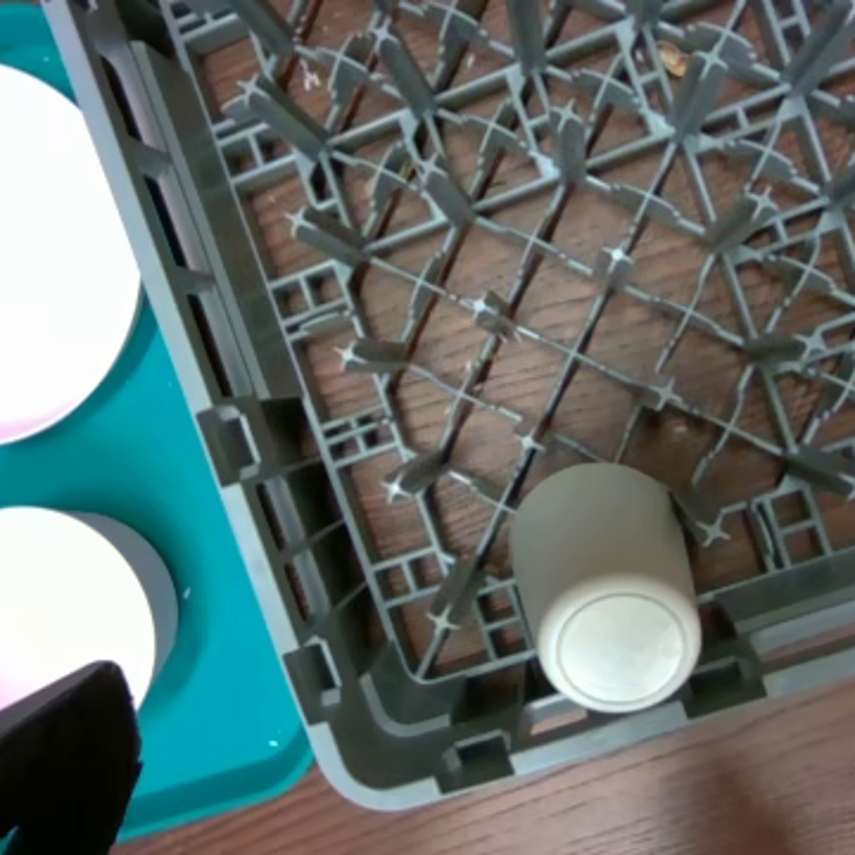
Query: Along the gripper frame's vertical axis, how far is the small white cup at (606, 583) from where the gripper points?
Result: The gripper should go 8.1cm down.
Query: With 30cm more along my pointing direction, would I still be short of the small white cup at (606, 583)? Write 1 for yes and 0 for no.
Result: 0
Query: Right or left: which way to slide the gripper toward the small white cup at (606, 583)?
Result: Hmm, right.
